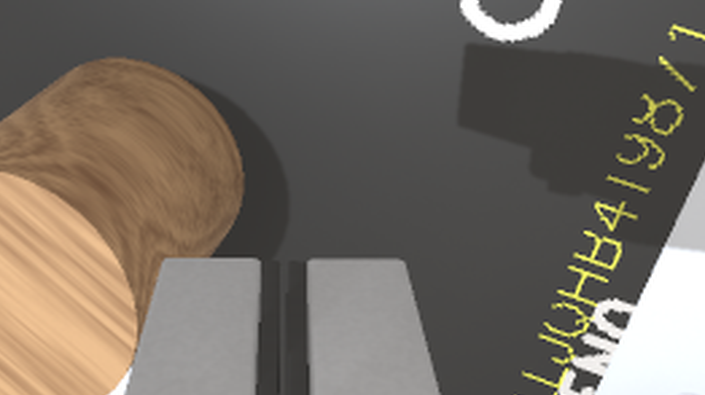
### Is the closest approach of the TCP's axis to the cylinder seen at x=60, y=235 within 2.1cm?
No.

### Check whether the end effector's approach axis comes within 3cm of the surface at x=361, y=81.
Yes.

### Is the gripper going to be short of the cylinder seen at x=60, y=235 even after moving 2cm in the direction it points?
Yes.

